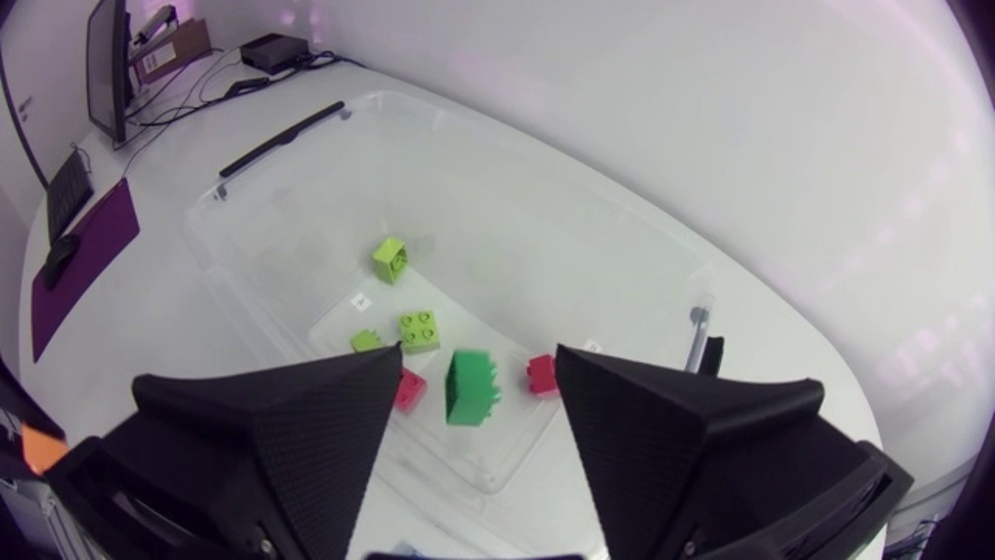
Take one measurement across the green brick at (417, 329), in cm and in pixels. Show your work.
Actual size ≈ 3.3 cm
Endpoints: (415, 313), (421, 350)
Size in pixels = √((421 − 415)² + (350 − 313)²) = 37 px
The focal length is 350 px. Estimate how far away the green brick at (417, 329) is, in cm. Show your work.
Distance from the camera = focal length × actual size / size in pixels = 350 × 3.3 / 37 = 31.2 cm
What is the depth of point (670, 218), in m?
0.464
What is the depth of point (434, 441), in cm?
26.5
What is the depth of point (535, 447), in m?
0.269
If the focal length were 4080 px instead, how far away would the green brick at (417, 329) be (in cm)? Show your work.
Distance from the camera = focal length × actual size / size in pixels = 4080 × 3.3 / 37 = 363.9 cm
